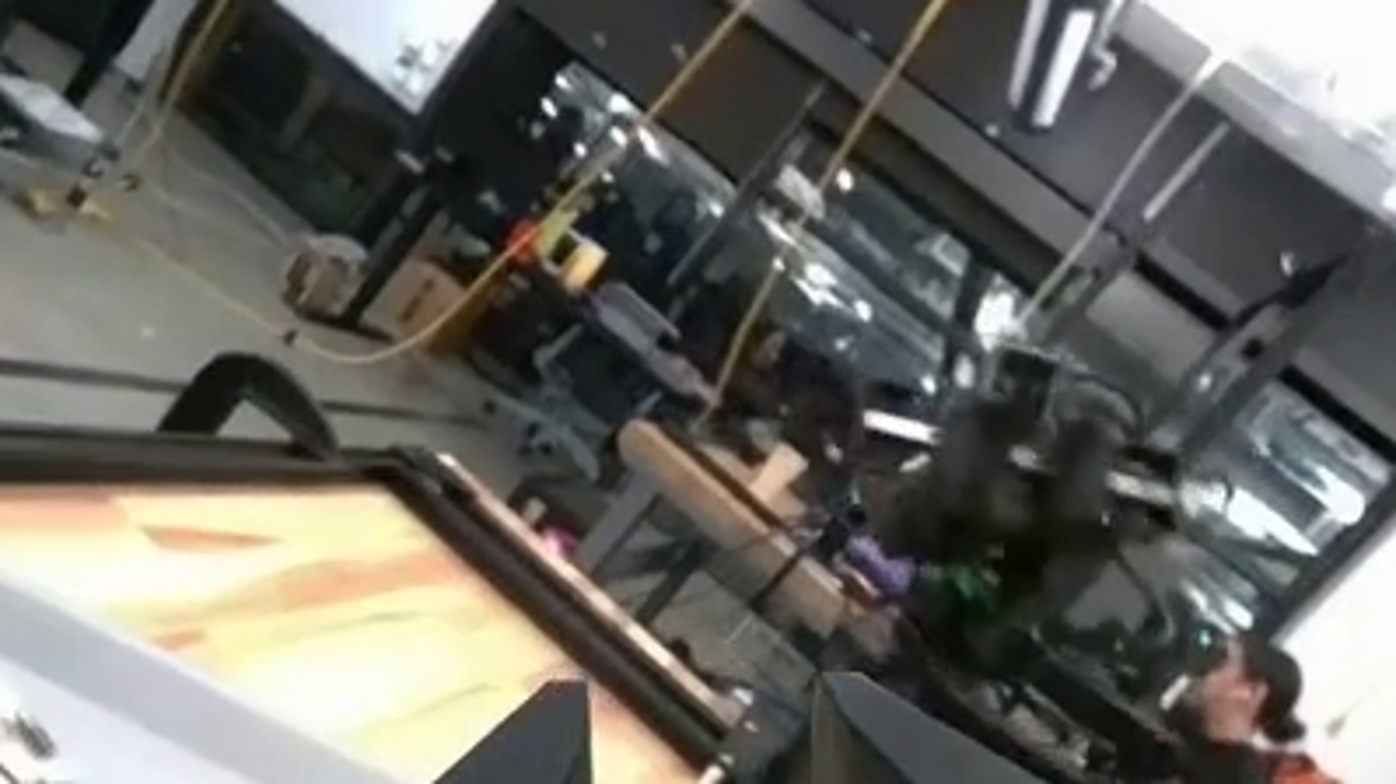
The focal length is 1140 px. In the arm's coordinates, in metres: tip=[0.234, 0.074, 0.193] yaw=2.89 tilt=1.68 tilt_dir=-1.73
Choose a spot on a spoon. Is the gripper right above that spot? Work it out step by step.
Spoon: pixel (12, 747)
Spot straight below the gripper: below the picture
Gap right in the picture ≈ -0.089 m
Gap up in the picture ≈ 0.225 m
Picture right, in the arm's axes = (cos(yaw), sin(yaw)) = (cos(2.89), sin(2.89)) = (-0.969, 0.249)
Picture up, in the arm's axes = (-sin(yaw), cos(yaw)) = (-0.249, -0.969)
Move = gap right × picture right + gap up × picture up = -0.089 × (-0.969, 0.249) + 0.225 × (-0.249, -0.969) = (0.030, -0.240) m
New position = tip + move = (0.234, 0.074) + (0.030, -0.240) = (0.264, -0.166) m
Distance to move = √(0.030² + (-0.240)²) = 0.242 m
Lined up (within 0.02 m)? 0.242 ≥ 0.02, so no
